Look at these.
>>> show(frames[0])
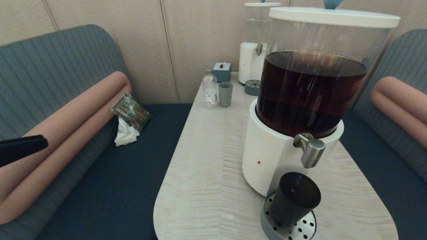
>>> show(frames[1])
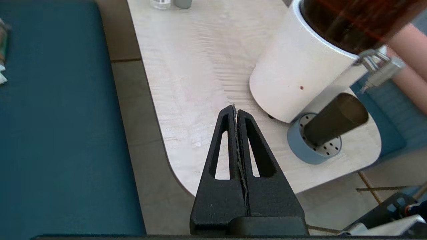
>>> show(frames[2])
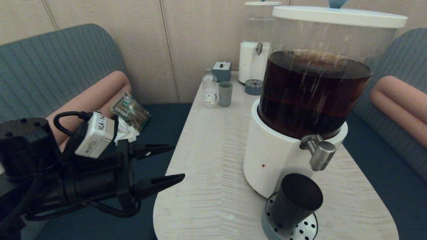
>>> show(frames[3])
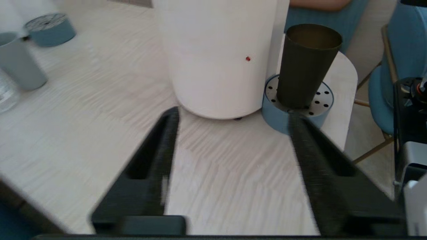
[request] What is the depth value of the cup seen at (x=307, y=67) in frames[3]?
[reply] Depth: 296 mm.
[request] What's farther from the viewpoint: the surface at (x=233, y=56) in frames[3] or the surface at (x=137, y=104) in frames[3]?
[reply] It's the surface at (x=137, y=104) in frames[3].
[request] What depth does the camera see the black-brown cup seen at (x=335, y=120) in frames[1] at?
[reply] I'd estimate 431 mm.
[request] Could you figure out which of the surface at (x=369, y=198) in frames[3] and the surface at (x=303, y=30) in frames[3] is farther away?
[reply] The farther one is the surface at (x=303, y=30) in frames[3].
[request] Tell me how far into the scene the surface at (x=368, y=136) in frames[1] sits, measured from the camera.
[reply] Approximately 636 mm.
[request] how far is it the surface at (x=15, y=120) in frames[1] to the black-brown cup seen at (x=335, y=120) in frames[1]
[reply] Approximately 928 mm.
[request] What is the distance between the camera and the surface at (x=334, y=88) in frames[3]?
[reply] It's about 472 mm away.
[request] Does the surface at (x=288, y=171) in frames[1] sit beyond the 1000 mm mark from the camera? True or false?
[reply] false
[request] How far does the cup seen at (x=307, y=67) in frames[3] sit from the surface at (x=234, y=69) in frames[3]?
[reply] Best guess: 101 mm.
